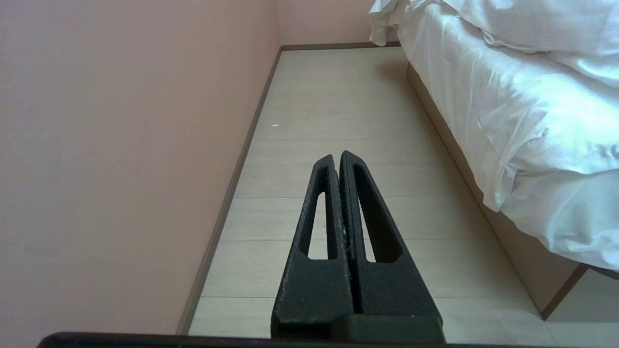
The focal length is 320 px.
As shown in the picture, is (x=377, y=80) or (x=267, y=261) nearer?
(x=267, y=261)

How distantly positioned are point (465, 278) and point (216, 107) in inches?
35.59

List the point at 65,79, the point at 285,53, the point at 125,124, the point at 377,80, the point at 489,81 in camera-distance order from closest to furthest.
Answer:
the point at 65,79, the point at 125,124, the point at 489,81, the point at 377,80, the point at 285,53

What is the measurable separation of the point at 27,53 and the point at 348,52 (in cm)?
214.4

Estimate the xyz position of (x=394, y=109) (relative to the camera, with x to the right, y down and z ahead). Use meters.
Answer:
(0.432, -0.357, 1.608)

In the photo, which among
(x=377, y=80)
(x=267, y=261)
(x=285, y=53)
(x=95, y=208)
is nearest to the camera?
(x=95, y=208)

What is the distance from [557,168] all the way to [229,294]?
0.777 meters

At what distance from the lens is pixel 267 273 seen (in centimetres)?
89.5

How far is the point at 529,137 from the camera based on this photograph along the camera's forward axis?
0.499 meters

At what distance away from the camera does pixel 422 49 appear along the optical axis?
1158 mm

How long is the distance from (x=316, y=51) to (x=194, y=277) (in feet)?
6.393

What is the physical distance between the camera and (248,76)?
1411 millimetres

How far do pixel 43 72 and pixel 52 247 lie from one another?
22.6cm

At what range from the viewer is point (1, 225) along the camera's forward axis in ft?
1.132

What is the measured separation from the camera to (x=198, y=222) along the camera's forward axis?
868 millimetres

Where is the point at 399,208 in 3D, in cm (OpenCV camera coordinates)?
(30.4, 9.9, 107.3)

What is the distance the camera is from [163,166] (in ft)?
2.262

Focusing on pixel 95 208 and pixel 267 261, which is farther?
pixel 267 261

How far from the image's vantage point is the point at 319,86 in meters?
1.850

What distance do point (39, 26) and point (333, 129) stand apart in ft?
3.880

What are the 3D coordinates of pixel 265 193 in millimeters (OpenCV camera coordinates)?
(-165, 53, 1155)

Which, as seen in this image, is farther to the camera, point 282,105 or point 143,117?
point 282,105

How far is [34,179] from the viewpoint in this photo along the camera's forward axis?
0.384 meters
